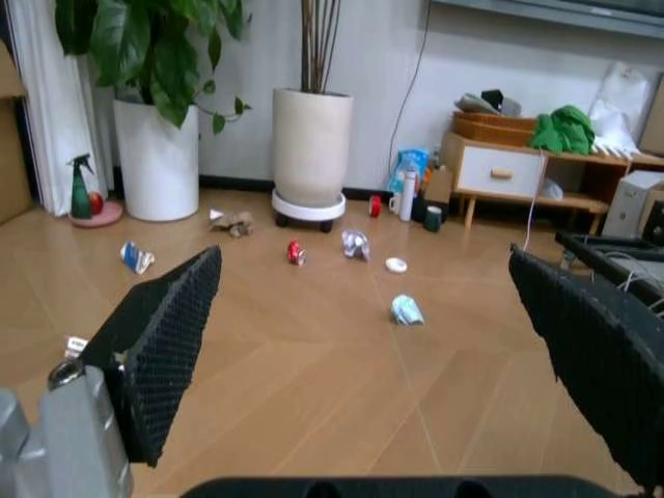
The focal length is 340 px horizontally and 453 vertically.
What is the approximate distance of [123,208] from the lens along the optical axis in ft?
5.526

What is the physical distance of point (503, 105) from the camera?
6.048ft

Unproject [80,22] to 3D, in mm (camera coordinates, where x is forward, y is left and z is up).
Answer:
(1354, 1025, 707)

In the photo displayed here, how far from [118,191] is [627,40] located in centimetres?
310.7

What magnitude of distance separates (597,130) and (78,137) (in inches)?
113.55

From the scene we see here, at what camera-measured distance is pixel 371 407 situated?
854mm

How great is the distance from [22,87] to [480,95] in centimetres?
222.6

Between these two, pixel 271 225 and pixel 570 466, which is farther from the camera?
pixel 271 225

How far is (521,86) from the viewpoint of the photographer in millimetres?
2052

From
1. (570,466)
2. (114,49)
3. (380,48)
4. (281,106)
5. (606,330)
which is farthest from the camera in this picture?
(380,48)

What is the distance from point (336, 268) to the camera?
1423 millimetres

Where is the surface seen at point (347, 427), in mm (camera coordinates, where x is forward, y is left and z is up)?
(798, -45, -320)

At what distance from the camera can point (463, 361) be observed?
1026mm

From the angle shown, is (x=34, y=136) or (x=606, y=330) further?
(x=34, y=136)

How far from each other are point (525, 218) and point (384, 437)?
1.931 metres

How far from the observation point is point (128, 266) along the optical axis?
1257mm

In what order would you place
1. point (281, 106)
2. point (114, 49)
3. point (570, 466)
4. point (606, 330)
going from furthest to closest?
point (281, 106), point (114, 49), point (570, 466), point (606, 330)

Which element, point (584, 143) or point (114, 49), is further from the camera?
point (584, 143)

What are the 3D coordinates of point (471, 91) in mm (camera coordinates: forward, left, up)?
(2038, -885, 736)

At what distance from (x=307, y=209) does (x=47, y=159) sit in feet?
3.867

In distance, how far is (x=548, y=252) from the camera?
5.852 ft

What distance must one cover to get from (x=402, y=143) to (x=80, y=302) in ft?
5.734

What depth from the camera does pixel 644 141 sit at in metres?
2.086
